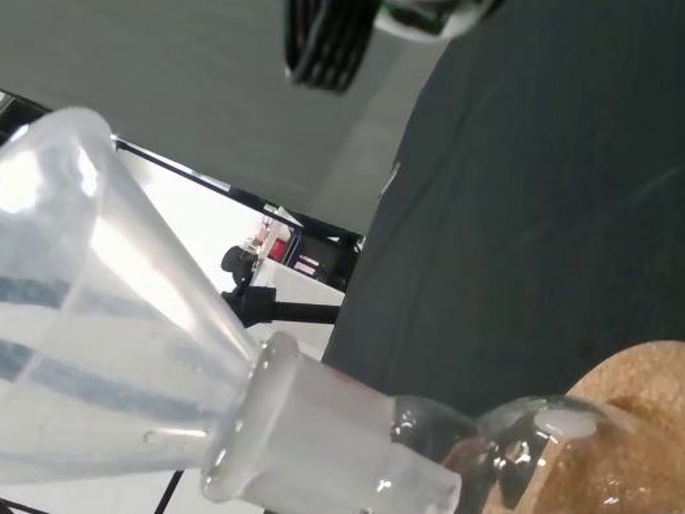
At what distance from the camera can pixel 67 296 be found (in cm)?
10.6

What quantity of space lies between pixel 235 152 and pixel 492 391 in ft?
5.539

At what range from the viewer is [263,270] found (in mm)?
2450

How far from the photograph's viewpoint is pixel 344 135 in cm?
180.7

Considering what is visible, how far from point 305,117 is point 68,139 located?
66.85 inches

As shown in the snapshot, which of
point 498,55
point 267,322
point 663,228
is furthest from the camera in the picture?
point 267,322

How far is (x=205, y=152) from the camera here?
6.349 ft

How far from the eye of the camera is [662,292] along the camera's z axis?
20.4 centimetres

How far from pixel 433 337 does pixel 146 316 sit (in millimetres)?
290

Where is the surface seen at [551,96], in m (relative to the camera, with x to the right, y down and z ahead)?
(0.102, -0.078, 0.384)

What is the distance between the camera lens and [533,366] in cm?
26.1

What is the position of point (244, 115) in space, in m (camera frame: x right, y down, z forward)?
(-0.223, -0.324, 1.812)

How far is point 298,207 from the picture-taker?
6.578 ft

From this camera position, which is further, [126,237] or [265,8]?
[265,8]

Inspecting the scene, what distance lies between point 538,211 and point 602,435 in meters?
0.207

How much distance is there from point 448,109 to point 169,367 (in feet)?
1.904

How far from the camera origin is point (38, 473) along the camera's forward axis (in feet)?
0.370

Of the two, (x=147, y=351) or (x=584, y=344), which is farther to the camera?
(x=584, y=344)

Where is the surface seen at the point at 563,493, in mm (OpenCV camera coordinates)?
(34, 36, 122)

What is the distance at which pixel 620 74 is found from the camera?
1.001 feet

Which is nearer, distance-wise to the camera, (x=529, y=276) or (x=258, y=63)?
(x=529, y=276)

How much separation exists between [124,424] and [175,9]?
163.4 centimetres

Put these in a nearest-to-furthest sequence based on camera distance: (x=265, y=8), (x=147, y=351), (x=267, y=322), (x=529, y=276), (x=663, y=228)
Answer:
(x=147, y=351) → (x=663, y=228) → (x=529, y=276) → (x=267, y=322) → (x=265, y=8)
